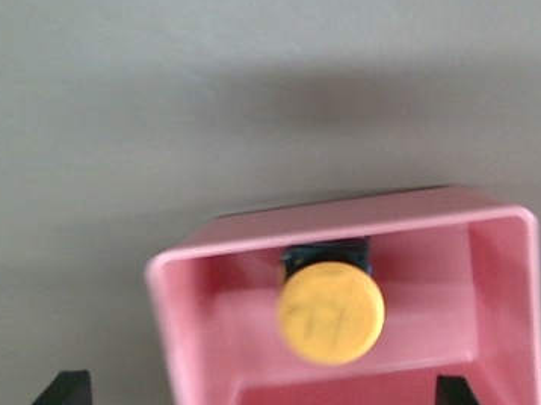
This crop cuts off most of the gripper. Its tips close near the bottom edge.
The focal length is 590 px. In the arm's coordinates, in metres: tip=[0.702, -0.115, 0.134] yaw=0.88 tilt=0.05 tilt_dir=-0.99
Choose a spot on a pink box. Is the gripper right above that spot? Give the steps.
Pink box: at (510, 312)
Spot straight below the gripper: (279, 314)
Offset right in the picture ≈ 0.102 m
Offset up in the picture ≈ -0.018 m
Picture right, in the arm's axes = (cos(yaw), sin(yaw)) = (cos(0.88), sin(0.88)) = (0.637, 0.771)
Picture up, in the arm's axes = (-sin(yaw), cos(yaw)) = (-0.771, 0.637)
Move = offset right × picture right + offset up × picture up = 0.102 × (0.637, 0.771) + (-0.018) × (-0.771, 0.637) = (0.079, 0.067) m
New position = tip + move = (0.702, -0.115) + (0.079, 0.067) = (0.781, -0.048) m
Length of the move = √(0.079² + 0.067²) = 0.104 m
Lined up (within 0.02 m)? 0.104 ≥ 0.02, so no
